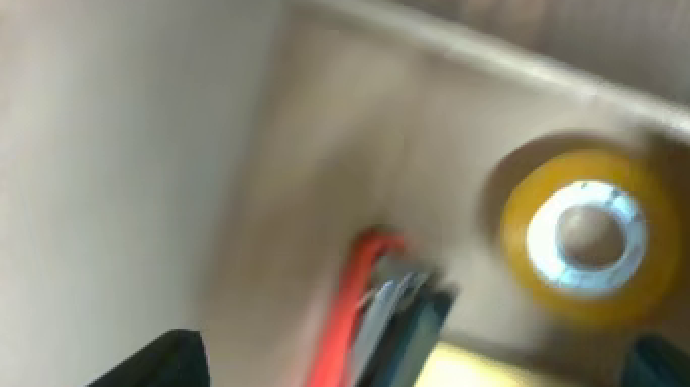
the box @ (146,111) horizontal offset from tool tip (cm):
left: 7.1
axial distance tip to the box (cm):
9.3
